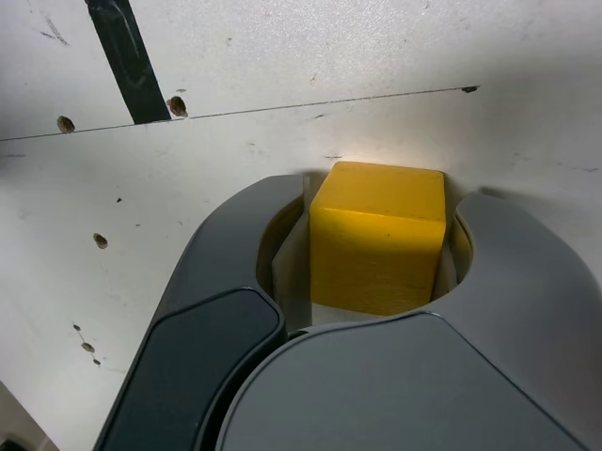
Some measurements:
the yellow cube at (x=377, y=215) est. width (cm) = 4
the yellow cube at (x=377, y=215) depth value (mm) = 104
